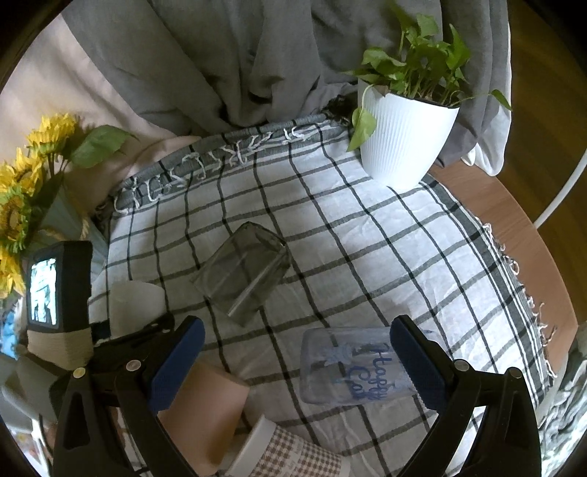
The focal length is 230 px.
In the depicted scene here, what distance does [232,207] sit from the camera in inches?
12.36

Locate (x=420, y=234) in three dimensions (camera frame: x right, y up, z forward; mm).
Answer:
(163, 24, 268)

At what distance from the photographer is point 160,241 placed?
298 mm

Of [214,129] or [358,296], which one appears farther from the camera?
[214,129]

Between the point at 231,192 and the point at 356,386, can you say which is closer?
the point at 356,386

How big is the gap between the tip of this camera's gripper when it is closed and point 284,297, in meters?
0.117

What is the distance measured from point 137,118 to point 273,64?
26.1 centimetres

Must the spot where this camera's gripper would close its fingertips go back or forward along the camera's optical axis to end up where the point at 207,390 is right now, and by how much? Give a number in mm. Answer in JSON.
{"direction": "forward", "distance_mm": 19}

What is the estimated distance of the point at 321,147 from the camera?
0.364m

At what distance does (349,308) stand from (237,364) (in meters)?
0.133

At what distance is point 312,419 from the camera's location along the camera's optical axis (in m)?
0.176

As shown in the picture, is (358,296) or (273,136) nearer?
(358,296)

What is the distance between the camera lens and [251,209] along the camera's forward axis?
0.308 metres

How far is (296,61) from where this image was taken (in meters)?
0.232

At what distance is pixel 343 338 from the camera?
0.161 meters

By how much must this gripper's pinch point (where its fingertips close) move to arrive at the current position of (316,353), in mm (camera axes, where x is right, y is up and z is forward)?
(13, -37, 23)

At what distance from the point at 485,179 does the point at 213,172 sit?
0.530 m

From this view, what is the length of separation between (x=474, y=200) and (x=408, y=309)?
25.2 cm

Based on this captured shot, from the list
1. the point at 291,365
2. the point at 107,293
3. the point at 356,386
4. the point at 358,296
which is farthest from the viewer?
the point at 107,293

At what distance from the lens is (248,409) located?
0.185 m

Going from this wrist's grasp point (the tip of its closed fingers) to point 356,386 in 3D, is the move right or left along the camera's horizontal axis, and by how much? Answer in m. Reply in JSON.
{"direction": "right", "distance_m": 0.042}

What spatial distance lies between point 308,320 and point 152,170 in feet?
1.172

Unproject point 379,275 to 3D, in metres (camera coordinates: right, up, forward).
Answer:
(0.095, -0.027, 0.247)

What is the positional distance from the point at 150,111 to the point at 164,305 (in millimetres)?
332

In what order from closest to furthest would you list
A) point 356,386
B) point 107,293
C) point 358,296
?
point 356,386 → point 358,296 → point 107,293

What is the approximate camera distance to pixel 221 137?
0.336 m

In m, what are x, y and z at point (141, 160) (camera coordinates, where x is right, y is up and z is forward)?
(-0.288, 0.169, 0.321)
